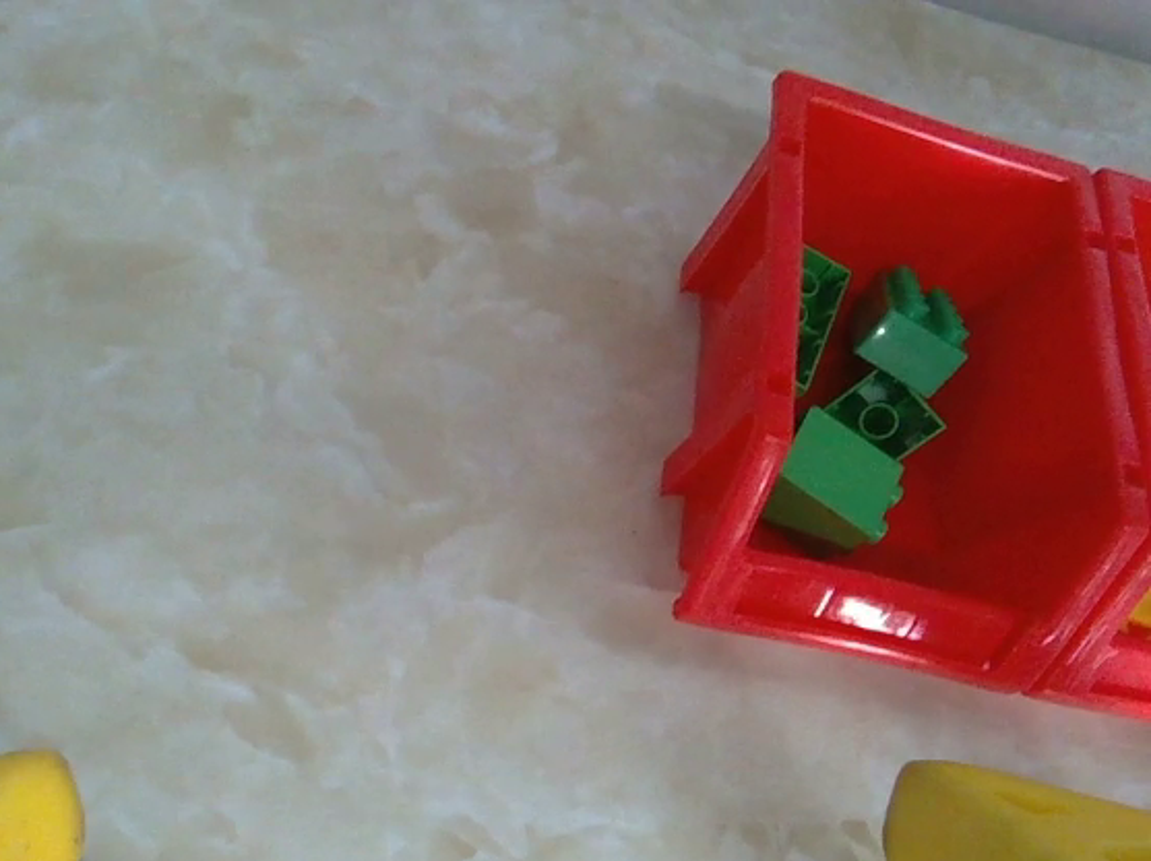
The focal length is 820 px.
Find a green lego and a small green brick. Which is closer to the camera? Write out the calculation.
Green lego: pixel (835, 486), depth: about 26.8 cm
Small green brick: pixel (827, 277), depth: about 31.7 cm
Depths: 26.8 < 31.7
Answer: green lego
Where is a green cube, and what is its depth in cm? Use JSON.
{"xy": [910, 331], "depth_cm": 27.9}
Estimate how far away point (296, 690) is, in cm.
24.7
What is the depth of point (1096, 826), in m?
0.074
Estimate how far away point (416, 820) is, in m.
0.240
